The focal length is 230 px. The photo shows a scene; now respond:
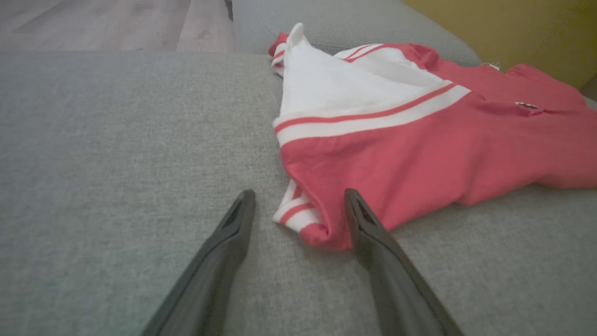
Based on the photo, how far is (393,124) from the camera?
0.13 meters

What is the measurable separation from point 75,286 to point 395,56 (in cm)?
24.0

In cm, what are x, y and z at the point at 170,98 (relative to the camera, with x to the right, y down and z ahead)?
(-8.2, -5.1, 14.5)

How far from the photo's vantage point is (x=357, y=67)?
17.4 cm

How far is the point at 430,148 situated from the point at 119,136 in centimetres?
16.8

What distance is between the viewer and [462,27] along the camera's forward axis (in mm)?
618

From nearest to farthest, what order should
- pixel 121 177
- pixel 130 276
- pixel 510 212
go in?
pixel 130 276
pixel 121 177
pixel 510 212

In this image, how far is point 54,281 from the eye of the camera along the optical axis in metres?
0.07

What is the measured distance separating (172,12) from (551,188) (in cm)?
177.7

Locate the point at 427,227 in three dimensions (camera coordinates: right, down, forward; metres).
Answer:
(0.062, 0.024, 0.107)

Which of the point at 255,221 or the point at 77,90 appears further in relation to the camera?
the point at 77,90

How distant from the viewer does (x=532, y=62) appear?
0.49 meters

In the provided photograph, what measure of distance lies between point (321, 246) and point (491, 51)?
0.76 metres

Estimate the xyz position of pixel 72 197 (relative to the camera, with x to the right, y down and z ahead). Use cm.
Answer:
(-9.3, 0.8, 9.0)

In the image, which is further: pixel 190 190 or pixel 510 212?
pixel 510 212

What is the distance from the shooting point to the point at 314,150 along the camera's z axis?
0.11 metres

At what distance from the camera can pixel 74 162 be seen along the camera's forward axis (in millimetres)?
101

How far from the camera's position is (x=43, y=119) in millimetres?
118

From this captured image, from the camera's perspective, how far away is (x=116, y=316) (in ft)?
0.22

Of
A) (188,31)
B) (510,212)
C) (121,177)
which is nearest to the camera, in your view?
(121,177)

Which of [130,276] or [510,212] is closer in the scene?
[130,276]

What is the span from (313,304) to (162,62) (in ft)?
0.68

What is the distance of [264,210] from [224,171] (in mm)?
29
